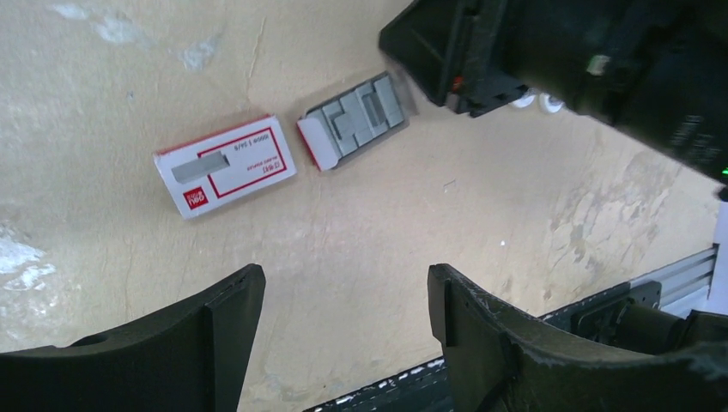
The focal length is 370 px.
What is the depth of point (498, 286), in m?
0.363
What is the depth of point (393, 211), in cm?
28.4
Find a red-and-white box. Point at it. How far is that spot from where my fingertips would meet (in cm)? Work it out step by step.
Where the fingertips would meet: pixel (350, 272), depth ≈ 14.8 cm
Red-and-white box: pixel (236, 160), depth ≈ 20.5 cm
Forward = object depth - fingertip depth = 20.5 - 14.8 = 5.7 cm
Right of the fingertips ≈ -6.6 cm
Down from the fingertips ≈ -5.2 cm
Straight-line distance = √(forward² + right² + down²) = √(5.7² + (-6.6)² + (-5.2)²) = 10.2 cm
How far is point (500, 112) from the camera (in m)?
0.322
